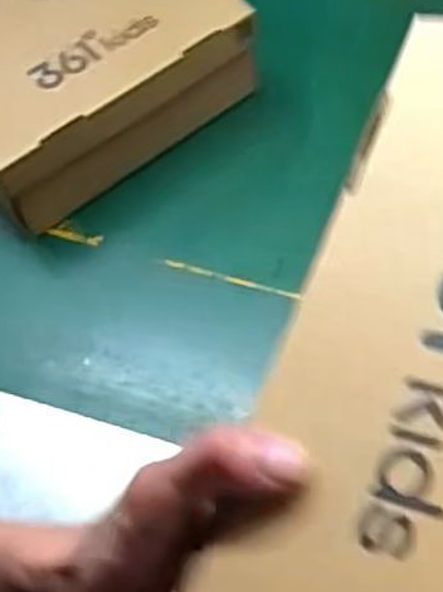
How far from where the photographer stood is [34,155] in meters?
0.78

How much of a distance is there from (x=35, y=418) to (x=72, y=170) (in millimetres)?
233

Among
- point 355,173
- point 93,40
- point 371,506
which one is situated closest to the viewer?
point 371,506

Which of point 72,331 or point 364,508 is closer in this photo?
point 364,508

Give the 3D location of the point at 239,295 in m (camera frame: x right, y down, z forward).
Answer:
(0.017, -0.001, 0.805)

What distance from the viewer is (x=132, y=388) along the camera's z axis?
0.80 metres

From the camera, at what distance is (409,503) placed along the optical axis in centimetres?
28.0

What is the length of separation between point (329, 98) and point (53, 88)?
11.31 inches

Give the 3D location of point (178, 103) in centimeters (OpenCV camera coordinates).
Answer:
(-4.2, -18.6, 84.0)

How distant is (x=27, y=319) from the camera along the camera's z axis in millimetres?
848

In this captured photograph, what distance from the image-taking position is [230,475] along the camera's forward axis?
29.2 cm

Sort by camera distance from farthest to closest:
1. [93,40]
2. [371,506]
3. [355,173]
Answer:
[93,40] → [355,173] → [371,506]

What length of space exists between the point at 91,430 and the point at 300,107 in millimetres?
407

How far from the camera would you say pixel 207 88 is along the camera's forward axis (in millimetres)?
849

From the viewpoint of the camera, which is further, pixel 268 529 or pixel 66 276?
pixel 66 276

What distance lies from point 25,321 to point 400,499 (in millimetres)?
616

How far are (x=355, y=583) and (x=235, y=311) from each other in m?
0.53

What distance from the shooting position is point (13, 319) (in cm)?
84.9

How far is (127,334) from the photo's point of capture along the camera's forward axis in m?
0.82

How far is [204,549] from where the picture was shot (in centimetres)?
29.5

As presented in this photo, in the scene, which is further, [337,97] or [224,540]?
[337,97]

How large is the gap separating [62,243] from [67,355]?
4.46 inches

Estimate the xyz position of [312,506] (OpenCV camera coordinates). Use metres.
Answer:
(0.030, 0.069, 0.289)
